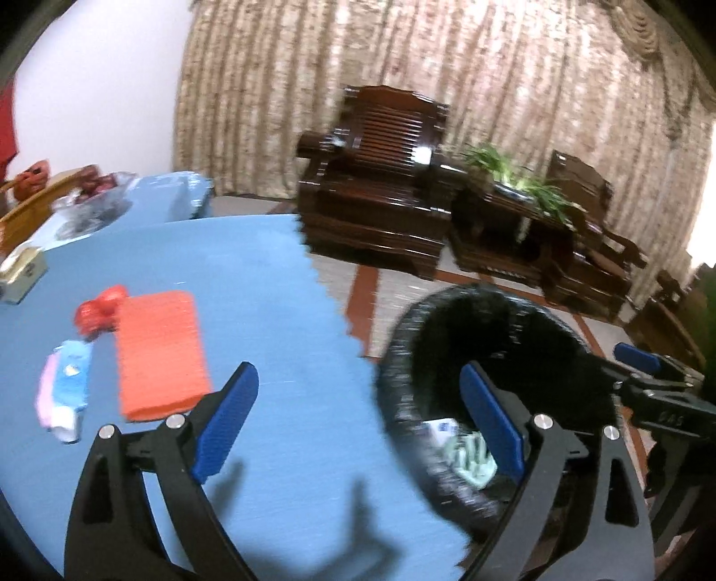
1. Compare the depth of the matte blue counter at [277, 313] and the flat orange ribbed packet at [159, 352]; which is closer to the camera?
Should be the flat orange ribbed packet.
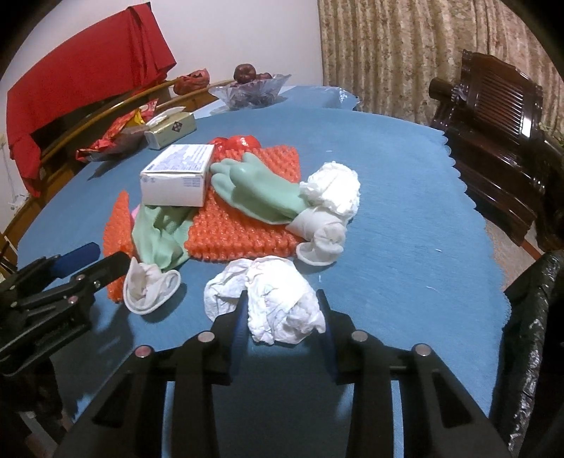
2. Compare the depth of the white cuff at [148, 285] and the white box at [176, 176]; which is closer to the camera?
Should be the white cuff.
